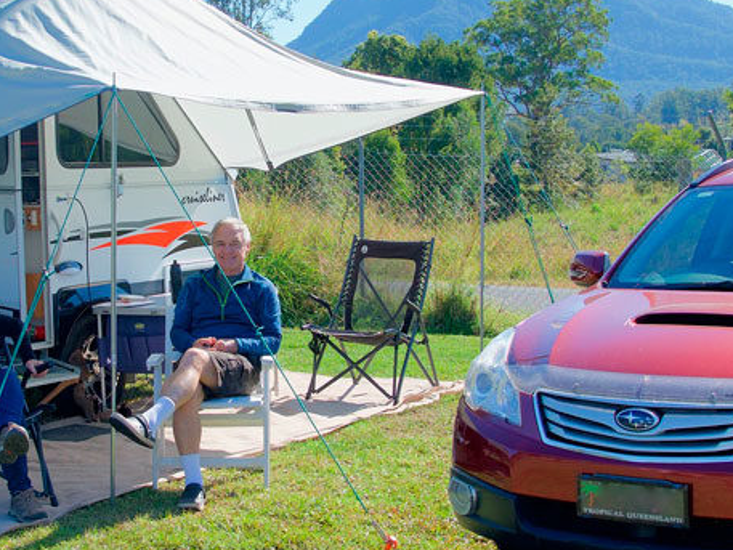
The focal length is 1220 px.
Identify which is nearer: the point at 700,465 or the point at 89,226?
the point at 700,465

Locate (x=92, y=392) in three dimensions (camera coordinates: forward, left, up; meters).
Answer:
(7.49, 1.71, -0.73)

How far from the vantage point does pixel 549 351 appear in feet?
14.0

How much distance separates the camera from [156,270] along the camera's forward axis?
26.0 feet

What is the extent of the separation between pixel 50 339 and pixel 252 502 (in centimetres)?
195

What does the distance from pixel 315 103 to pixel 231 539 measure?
2.51m

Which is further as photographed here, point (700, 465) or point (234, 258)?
point (234, 258)

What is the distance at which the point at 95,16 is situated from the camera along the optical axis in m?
6.83

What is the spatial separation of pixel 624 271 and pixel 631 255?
120 millimetres

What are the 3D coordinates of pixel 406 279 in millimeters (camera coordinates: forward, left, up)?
(12186, -385, -42)

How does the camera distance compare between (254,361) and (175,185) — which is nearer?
(254,361)

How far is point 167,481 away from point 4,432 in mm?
1158

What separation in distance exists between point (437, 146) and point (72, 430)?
60.9 ft

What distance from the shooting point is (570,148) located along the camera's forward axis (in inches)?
1172

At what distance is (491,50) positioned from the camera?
53.7 meters

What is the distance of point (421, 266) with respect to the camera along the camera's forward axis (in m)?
8.60

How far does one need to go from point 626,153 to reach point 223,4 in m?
22.6

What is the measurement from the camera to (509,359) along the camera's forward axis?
435 cm

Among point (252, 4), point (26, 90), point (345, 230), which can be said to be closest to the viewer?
point (26, 90)

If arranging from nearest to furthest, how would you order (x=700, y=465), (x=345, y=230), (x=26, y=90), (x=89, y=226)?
(x=700, y=465) → (x=26, y=90) → (x=89, y=226) → (x=345, y=230)

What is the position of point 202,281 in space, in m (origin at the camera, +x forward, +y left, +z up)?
(6.32, 0.86, -0.03)

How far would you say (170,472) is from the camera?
631cm

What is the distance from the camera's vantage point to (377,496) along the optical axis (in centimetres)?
581
